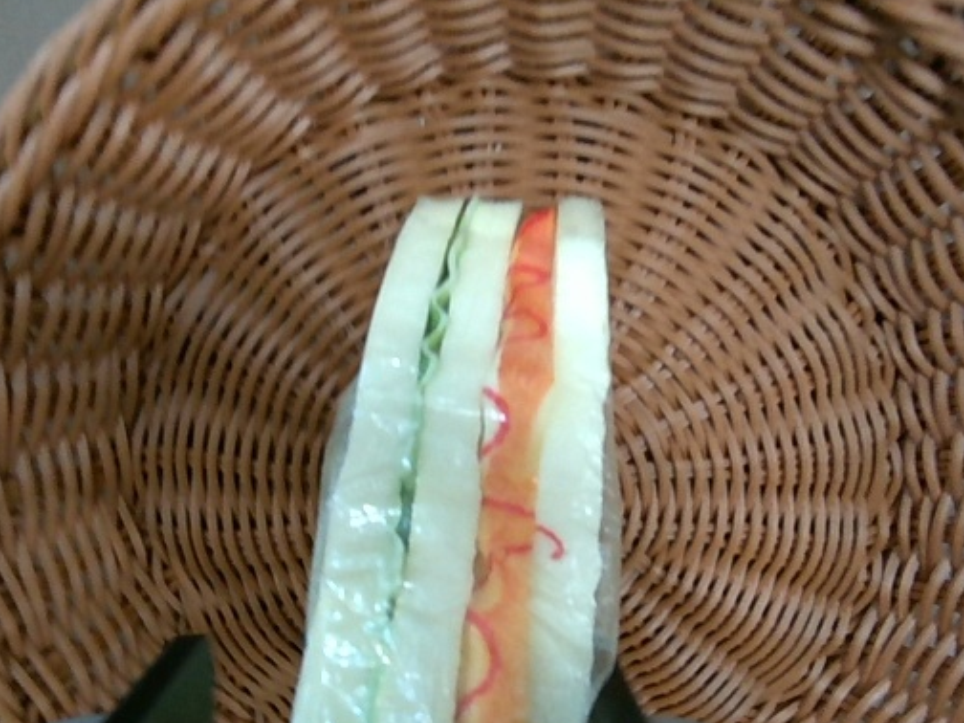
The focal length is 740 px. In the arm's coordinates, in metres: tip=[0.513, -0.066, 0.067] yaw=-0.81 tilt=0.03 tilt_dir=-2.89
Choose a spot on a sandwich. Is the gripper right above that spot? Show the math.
Sandwich: pixel (460, 584)
Spot straight below the gripper: (397, 658)
Offset right in the picture ≈ 0.014 m
Offset up in the picture ≈ 0.031 m
Picture right, in the arm's axes = (cos(yaw), sin(yaw)) = (cos(-0.81), sin(-0.81)) = (0.689, -0.724)
Picture up, in the arm's axes = (-sin(yaw), cos(yaw)) = (0.724, 0.689)
Move = offset right × picture right + offset up × picture up = 0.014 × (0.689, -0.724) + 0.031 × (0.724, 0.689) = (0.032, 0.011) m
New position = tip + move = (0.513, -0.066) + (0.032, 0.011) = (0.545, -0.055) m
Distance to move = √(0.032² + 0.011²) = 0.034 m
Lined up (within 0.02 m)? 0.034 ≥ 0.02, so no
